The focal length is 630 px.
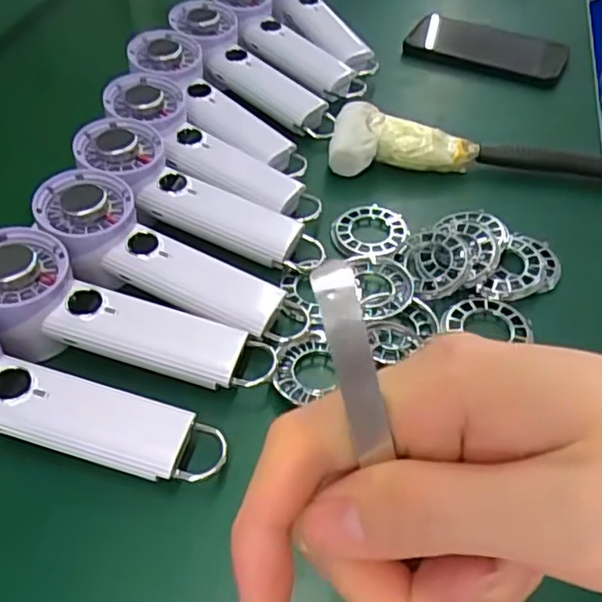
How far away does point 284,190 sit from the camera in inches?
18.90

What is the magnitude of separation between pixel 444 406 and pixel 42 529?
0.264m

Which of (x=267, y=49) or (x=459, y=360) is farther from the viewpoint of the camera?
(x=267, y=49)

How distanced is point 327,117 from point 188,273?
24.5cm

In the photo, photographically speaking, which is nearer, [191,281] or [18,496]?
[18,496]

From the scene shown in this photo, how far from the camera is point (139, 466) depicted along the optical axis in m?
0.331

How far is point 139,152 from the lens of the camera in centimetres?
45.7

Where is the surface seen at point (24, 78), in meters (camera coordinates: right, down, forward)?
(-0.554, -0.444, 1.258)

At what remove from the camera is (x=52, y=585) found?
1.025 feet

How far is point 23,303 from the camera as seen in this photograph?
14.25 inches

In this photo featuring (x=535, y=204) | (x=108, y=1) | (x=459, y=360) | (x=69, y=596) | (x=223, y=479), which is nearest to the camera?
(x=459, y=360)

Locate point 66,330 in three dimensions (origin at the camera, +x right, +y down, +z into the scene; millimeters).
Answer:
(-140, 18, 376)

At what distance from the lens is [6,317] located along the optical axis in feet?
1.188

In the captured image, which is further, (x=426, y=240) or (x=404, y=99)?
(x=404, y=99)

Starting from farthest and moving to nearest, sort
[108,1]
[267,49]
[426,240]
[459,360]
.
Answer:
[108,1]
[267,49]
[426,240]
[459,360]

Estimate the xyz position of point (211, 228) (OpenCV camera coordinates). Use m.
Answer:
(-0.064, -0.052, 0.451)

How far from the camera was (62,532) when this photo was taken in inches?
12.76

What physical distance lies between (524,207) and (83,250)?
14.28 inches

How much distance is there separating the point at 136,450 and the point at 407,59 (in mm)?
519

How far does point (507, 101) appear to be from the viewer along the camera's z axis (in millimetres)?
672

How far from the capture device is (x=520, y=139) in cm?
70.9

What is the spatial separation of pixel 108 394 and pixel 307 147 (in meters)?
0.296

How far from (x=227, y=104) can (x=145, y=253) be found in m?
0.199
